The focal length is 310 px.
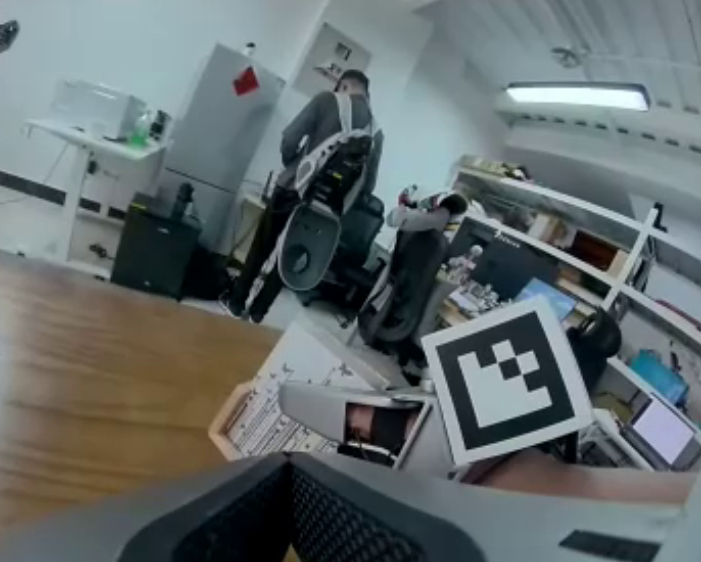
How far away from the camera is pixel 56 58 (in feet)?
4.397

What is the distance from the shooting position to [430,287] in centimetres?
153.5

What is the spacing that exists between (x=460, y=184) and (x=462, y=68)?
1246 millimetres

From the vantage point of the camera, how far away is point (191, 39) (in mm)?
1795

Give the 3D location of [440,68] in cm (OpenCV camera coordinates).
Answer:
(96.1, -211.0, 278.4)

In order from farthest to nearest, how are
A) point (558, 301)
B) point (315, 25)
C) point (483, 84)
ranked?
point (483, 84)
point (315, 25)
point (558, 301)

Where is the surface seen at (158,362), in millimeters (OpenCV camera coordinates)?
(-216, 94, 300)

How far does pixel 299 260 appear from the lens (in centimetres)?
163.7

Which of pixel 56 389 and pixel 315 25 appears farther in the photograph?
pixel 315 25

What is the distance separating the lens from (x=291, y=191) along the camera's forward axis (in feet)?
5.032

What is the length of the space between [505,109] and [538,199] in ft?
4.506

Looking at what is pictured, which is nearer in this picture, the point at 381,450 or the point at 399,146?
the point at 381,450

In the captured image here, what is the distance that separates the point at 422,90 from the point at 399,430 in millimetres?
3339

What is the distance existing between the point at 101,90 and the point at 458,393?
1826mm

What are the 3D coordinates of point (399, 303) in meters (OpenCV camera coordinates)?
(0.266, 0.120, 1.681)

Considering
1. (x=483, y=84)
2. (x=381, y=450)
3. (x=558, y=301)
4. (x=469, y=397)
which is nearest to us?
(x=469, y=397)

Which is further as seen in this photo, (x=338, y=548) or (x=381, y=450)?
(x=381, y=450)

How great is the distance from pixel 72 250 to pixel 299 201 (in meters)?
1.483

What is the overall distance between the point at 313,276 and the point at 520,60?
9.516 feet

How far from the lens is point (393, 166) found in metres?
2.966

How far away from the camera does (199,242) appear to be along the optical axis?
2.006 metres

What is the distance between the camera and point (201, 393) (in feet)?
0.983

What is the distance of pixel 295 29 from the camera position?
2.103 m
